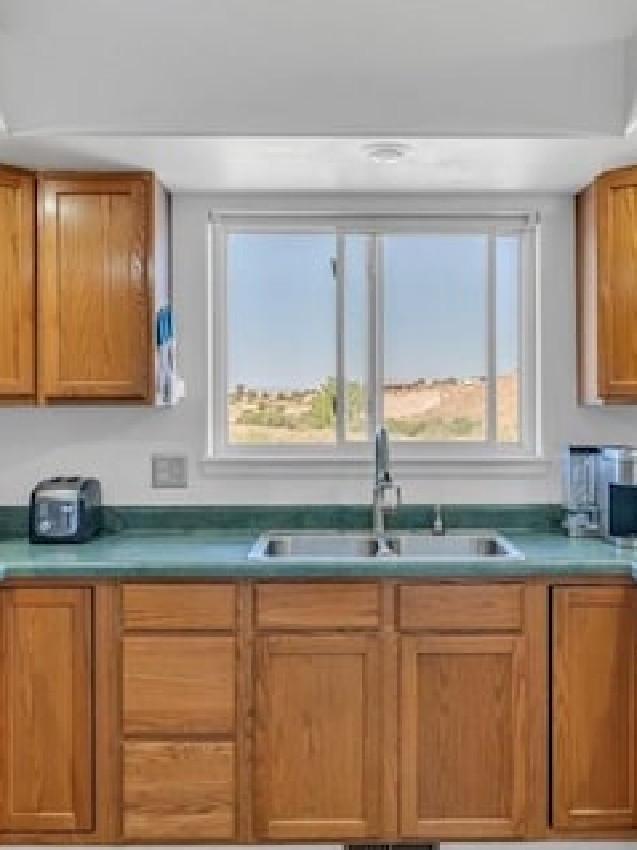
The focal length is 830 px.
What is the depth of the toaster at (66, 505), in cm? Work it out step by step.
Edges: (28, 512), (104, 512)
Actual span ≈ 24.7 cm
Span in the image = 104 - 28 = 76 px
Distance = focal length · actual span / span in the image = 830 · 24.7 / 76 = 269.8 cm
